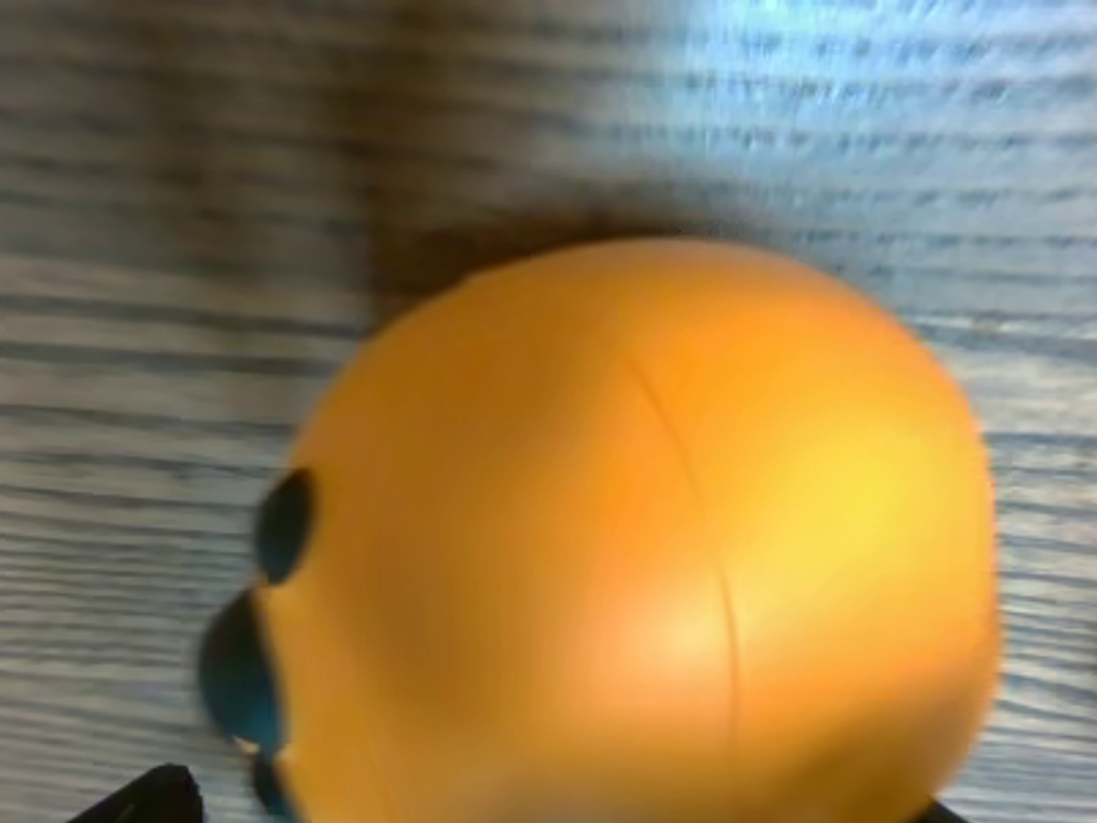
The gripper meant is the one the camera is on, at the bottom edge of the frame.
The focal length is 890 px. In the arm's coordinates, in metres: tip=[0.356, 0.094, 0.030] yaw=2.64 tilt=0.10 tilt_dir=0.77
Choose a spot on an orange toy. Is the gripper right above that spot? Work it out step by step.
Orange toy: pixel (630, 624)
Going straight down, the gripper lands at: (536, 582)
Gap right in the image ≈ 0.007 m
Gap up in the image ≈ 0.043 m (measured parallel to the ground, though from here the point appears below the landing spot)
Image right, in the arm's axes = (cos(yaw), sin(yaw)) = (cos(2.64), sin(2.64)) = (-0.877, 0.481)
Image up, in the arm's axes = (-sin(yaw), cos(yaw)) = (-0.481, -0.877)
Move = gap right × image right + gap up × image up = 0.007 × (-0.877, 0.481) + 0.043 × (-0.481, -0.877) = (-0.027, -0.034) m
Target = tip + move = (0.356, 0.094) + (-0.027, -0.034) = (0.329, 0.060) m
Distance to move = √((-0.027)² + (-0.034)²) = 0.043 m
Lined up (within 0.02 m)? 0.043 ≥ 0.02, so no
